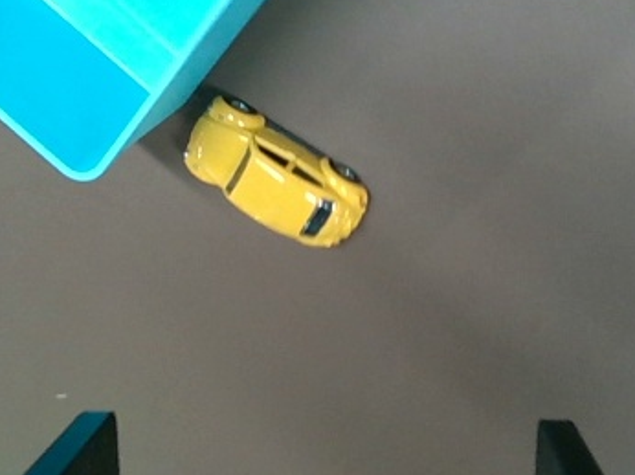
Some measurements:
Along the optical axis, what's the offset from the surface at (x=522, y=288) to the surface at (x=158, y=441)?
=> about 4.0 inches
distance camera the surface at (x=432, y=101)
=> about 15.0 inches
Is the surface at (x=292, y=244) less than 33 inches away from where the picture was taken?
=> yes
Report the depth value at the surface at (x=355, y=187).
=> about 15.7 inches
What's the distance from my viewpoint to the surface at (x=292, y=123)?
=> about 15.9 inches
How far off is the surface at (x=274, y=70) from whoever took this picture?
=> about 15.5 inches
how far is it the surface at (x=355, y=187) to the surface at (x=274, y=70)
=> about 3.1 inches
